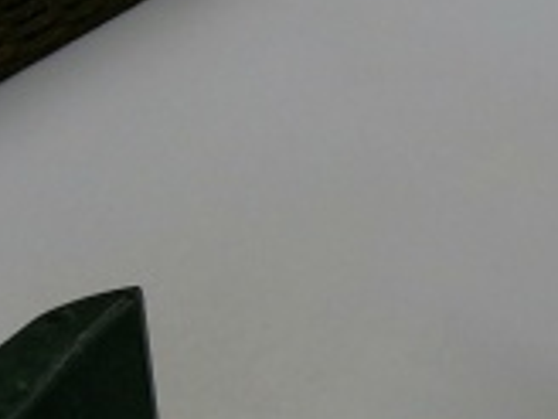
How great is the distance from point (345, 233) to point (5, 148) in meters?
0.199

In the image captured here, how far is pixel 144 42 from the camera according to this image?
44.0cm

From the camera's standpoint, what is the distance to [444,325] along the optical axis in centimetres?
23.9

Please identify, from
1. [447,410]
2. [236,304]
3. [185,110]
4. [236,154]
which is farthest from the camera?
[185,110]

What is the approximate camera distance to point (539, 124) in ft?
0.968

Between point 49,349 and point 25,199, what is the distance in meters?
0.298

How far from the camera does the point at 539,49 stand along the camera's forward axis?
0.331 metres

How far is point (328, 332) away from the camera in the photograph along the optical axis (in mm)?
253

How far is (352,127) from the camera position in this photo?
1.081 feet

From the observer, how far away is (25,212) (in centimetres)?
35.6

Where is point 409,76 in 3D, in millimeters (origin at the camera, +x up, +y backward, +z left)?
(62, -345, -62)

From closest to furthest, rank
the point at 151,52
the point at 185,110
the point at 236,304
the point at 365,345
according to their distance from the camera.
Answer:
the point at 365,345, the point at 236,304, the point at 185,110, the point at 151,52

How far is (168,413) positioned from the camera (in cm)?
25.0

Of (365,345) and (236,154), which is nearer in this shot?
(365,345)

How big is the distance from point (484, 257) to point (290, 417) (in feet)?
0.285

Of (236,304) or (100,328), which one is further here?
(236,304)

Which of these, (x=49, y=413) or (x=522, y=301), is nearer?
(x=49, y=413)

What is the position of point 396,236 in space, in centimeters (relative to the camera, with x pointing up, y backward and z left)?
(-1.0, -27.5, -4.4)

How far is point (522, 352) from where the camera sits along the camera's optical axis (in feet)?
0.728

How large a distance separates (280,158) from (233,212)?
35mm

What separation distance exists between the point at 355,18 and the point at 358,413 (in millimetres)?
237

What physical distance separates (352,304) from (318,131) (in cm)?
10.3

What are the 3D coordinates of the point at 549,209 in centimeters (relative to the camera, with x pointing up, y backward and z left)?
(0.0, -26.0, -9.9)
